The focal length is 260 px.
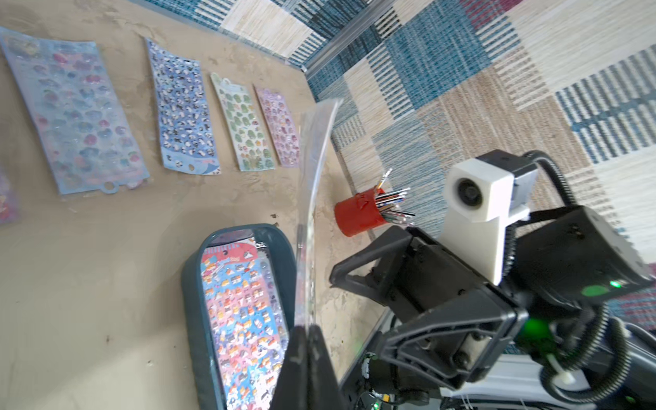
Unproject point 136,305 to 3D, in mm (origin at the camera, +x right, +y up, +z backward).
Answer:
(-216, -105, -281)

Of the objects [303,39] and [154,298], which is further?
[303,39]

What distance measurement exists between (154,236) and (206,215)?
7.9cm

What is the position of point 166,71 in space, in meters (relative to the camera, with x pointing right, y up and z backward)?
(-0.271, 0.208, -0.402)

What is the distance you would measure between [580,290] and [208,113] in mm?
504

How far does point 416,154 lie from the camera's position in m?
0.741

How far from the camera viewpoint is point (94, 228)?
0.270m

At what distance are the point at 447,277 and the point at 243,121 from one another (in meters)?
0.450

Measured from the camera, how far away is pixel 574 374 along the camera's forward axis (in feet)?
0.863

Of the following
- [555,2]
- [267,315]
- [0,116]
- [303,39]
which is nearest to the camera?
[0,116]

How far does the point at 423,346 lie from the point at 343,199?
21.37 inches

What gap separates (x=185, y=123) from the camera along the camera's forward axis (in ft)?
1.318

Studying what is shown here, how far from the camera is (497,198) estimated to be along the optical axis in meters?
0.177

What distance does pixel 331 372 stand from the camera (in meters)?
0.074

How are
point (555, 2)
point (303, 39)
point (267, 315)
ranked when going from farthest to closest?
point (303, 39) > point (555, 2) > point (267, 315)

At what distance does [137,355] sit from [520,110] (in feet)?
2.635

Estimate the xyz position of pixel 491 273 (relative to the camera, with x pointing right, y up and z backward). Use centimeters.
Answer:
(11.7, -4.6, -20.2)

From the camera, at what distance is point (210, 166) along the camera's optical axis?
16.18 inches

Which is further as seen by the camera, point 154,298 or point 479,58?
point 479,58

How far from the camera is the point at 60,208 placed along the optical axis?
0.251 m

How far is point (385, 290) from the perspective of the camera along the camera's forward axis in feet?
0.803

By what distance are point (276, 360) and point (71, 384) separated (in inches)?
9.00

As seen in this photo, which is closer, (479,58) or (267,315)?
(267,315)
